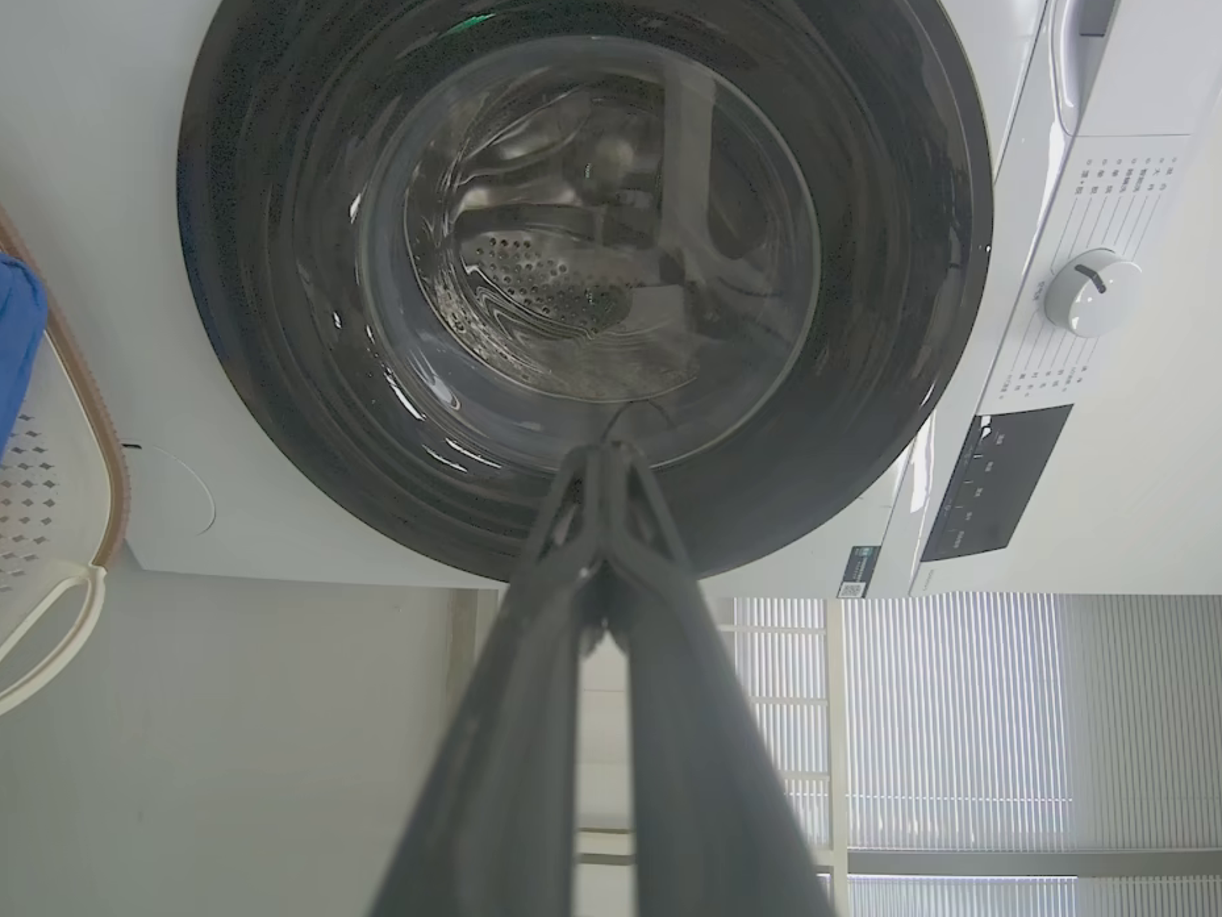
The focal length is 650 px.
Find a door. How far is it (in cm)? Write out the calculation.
Position in the image: (259, 297)
Edges: (188, 275), (983, 275)
Apparent size = 983 - 188 = 795 px
Physical size ~ 49.1 cm
Distance = focal length * physical size / apparent size = 650 * 49.1 / 795 = 40.1 cm
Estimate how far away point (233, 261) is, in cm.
40.2
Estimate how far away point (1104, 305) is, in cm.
43.2
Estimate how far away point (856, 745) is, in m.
1.874
